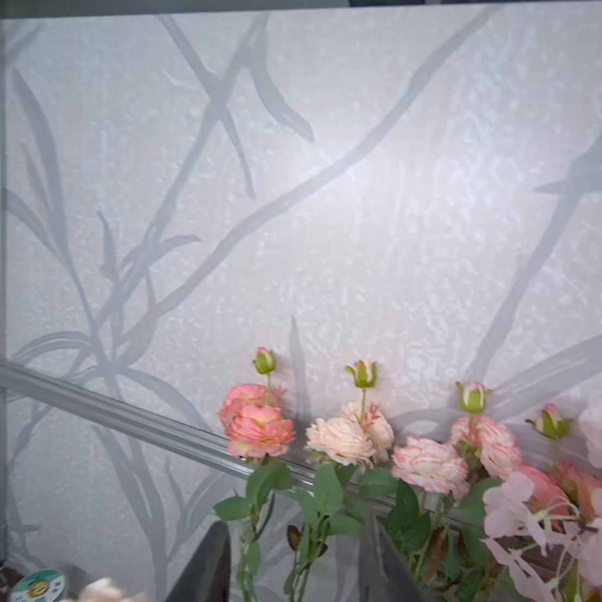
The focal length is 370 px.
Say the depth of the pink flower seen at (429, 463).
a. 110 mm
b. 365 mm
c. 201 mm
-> b. 365 mm
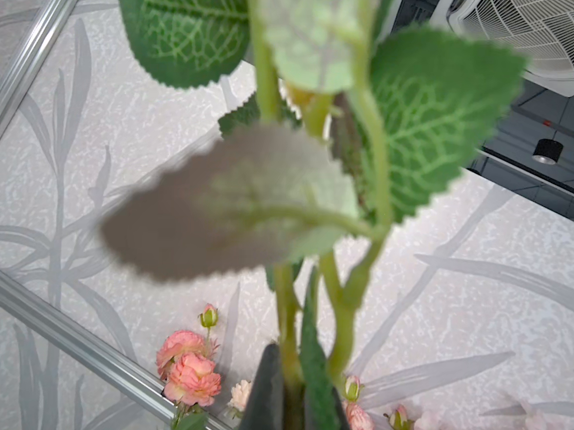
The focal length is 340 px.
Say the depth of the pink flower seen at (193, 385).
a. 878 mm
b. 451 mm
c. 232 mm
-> b. 451 mm
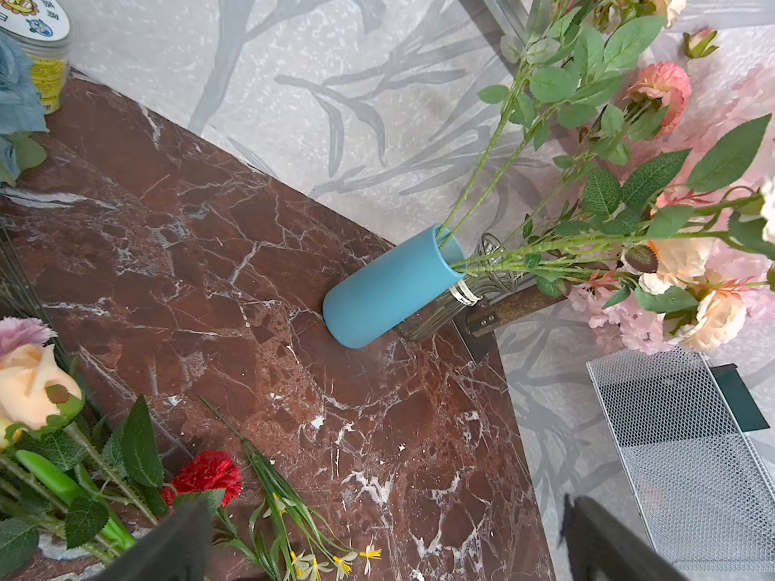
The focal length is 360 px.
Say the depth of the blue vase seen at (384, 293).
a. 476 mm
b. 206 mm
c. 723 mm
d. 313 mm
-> a. 476 mm
